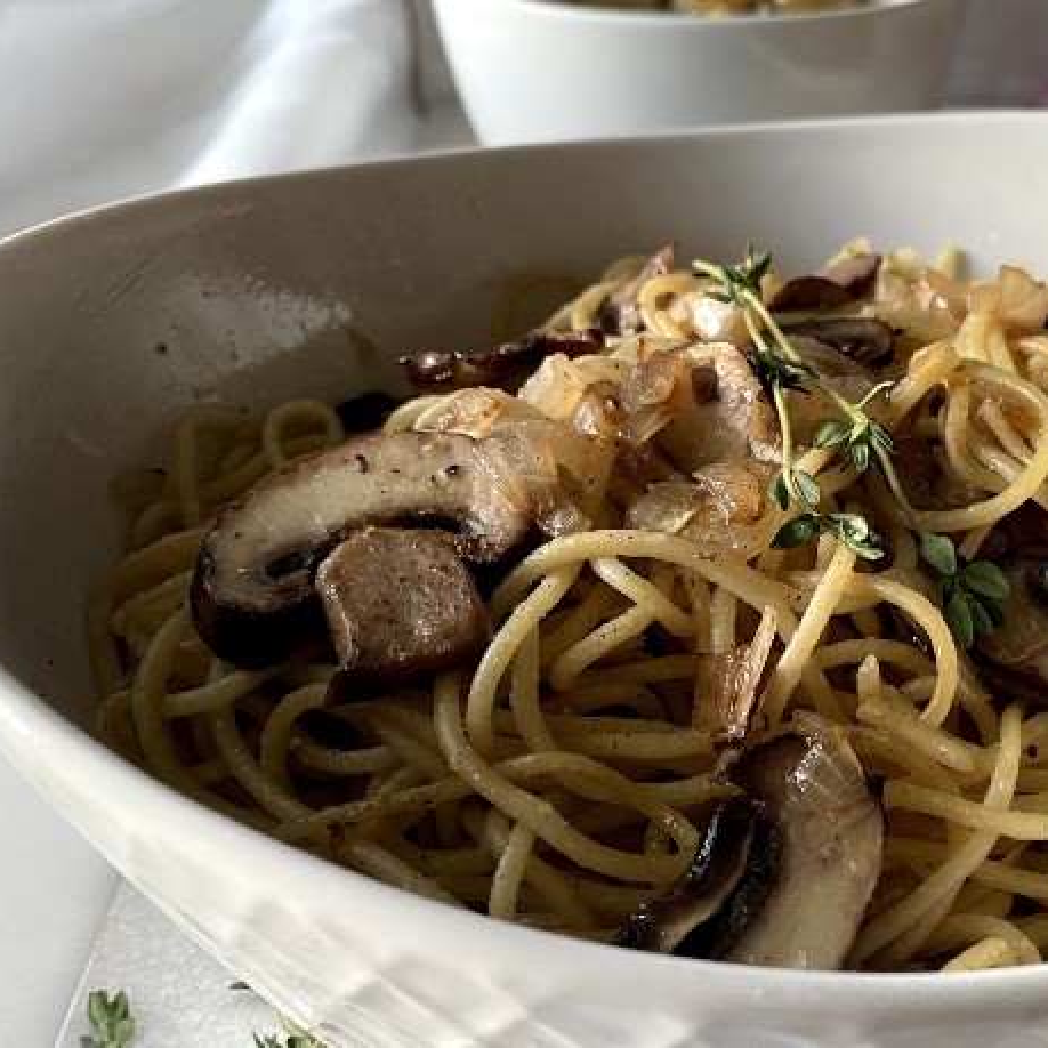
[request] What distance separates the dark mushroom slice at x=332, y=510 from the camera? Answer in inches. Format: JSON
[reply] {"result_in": 10.5}
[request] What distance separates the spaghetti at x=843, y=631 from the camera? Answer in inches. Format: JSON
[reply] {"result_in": 10.5}
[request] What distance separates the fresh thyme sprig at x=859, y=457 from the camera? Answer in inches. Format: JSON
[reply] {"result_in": 10.2}
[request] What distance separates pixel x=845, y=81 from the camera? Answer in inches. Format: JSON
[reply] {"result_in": 15.6}
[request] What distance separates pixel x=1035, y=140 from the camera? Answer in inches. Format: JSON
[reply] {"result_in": 13.3}
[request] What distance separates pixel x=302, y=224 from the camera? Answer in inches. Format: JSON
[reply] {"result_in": 12.1}
